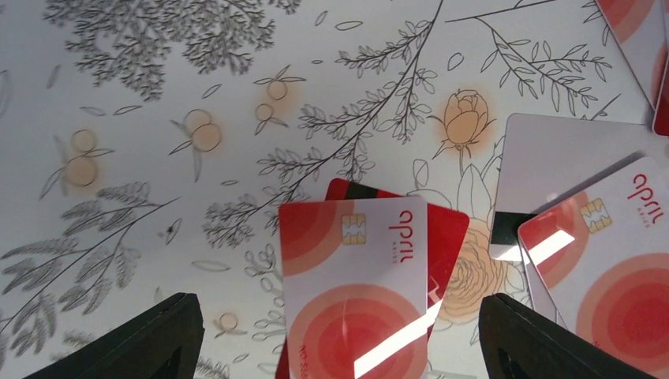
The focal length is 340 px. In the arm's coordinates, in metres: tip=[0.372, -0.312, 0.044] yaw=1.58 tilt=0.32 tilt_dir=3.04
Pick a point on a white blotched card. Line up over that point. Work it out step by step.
White blotched card: at (355, 293)
Going straight down, the gripper lands at: (339, 270)
Offset right in the image: about 0.006 m
Offset up in the image: about -0.009 m
Image right, in the arm's axes = (cos(yaw), sin(yaw)) = (cos(1.58), sin(1.58)) = (-0.009, 1.000)
Image up, in the arm's axes = (-sin(yaw), cos(yaw)) = (-1.000, -0.009)
Move = offset right * image right + offset up * image up = 0.006 * (-0.009, 1.000) + (-0.009) * (-1.000, -0.009) = (0.009, 0.006) m
Target = tip + move = (0.372, -0.312) + (0.009, 0.006) = (0.381, -0.306) m
Distance to move = sqrt(0.009^2 + 0.006^2) = 0.011 m
Lined up to begin with (within 0.02 m)? 0.011 < 0.02, so yes
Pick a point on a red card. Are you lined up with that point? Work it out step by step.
Red card: at (449, 238)
Going straight down, the gripper lands at: (339, 270)
Offset right in the image: about 0.041 m
Offset up in the image: about 0.012 m
Image right, in the arm's axes = (cos(yaw), sin(yaw)) = (cos(1.58), sin(1.58)) = (-0.009, 1.000)
Image up, in the arm's axes = (-sin(yaw), cos(yaw)) = (-1.000, -0.009)
Move = offset right * image right + offset up * image up = 0.041 * (-0.009, 1.000) + 0.012 * (-1.000, -0.009) = (-0.012, 0.041) m
Target = tip + move = (0.372, -0.312) + (-0.012, 0.041) = (0.360, -0.271) m
Distance to move = sqrt((-0.012)^2 + 0.041^2) = 0.043 m
Lined up (within 0.02 m)? 0.043 >= 0.02, so no
